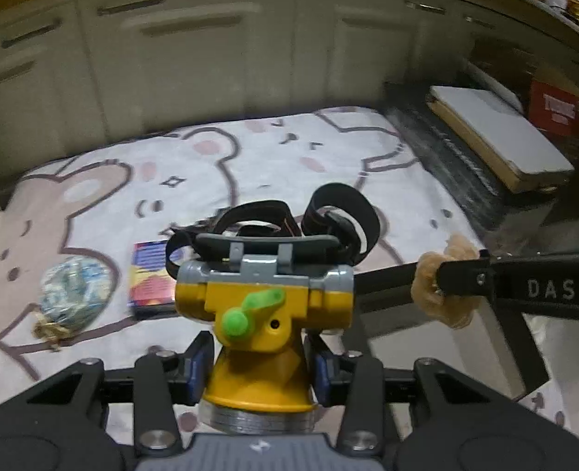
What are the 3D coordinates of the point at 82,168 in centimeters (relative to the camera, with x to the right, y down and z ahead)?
(-33.6, -11.6, 48.7)

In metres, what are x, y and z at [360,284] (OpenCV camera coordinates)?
(0.069, 0.047, 0.328)

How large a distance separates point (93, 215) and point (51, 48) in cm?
28.0

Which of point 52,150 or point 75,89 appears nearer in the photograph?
point 75,89

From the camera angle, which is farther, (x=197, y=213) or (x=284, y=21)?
(x=284, y=21)

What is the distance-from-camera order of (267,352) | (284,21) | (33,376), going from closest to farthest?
(267,352) → (33,376) → (284,21)

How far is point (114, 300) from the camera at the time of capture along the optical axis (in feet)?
1.145

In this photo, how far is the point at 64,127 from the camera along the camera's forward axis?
481 mm

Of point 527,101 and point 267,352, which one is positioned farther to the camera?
point 527,101

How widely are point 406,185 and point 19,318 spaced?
576 millimetres

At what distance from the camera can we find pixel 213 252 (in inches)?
5.17

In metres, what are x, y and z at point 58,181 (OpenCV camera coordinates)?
(-0.372, -0.095, 0.467)

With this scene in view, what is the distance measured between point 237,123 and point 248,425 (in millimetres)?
544

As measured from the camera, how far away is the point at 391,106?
61.3cm

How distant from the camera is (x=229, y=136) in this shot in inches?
21.72

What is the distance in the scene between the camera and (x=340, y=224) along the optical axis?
13.9 cm

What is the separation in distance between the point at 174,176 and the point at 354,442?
48.0cm

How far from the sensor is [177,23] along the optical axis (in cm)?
43.7

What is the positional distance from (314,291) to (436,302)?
0.110 m

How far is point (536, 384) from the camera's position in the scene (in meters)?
0.275

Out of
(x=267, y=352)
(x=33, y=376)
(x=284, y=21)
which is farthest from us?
(x=284, y=21)

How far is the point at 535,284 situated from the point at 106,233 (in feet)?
1.476

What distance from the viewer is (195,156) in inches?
20.25
